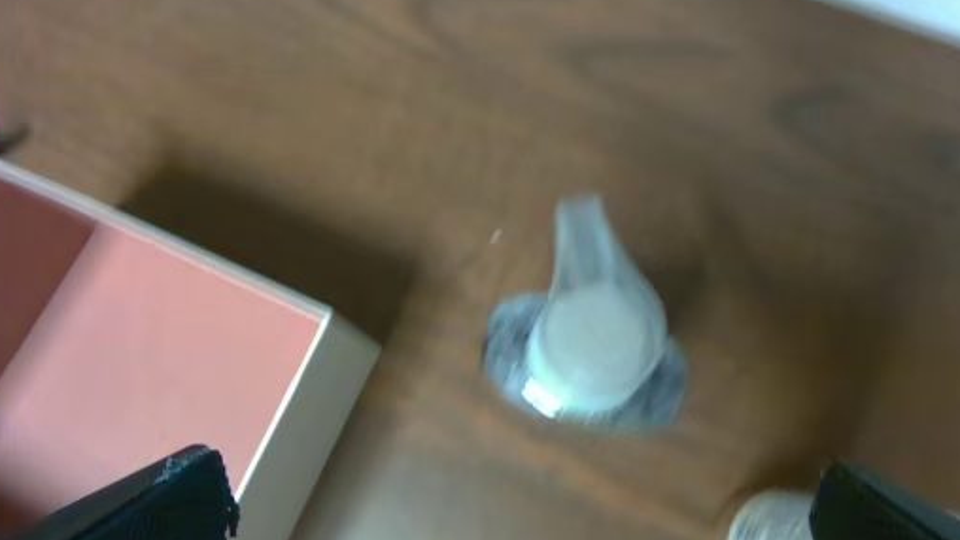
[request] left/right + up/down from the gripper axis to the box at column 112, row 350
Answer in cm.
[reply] left 22.6 cm / down 10.7 cm
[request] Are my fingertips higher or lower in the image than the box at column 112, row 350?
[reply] lower
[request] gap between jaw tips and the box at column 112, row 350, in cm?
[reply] 33.3 cm
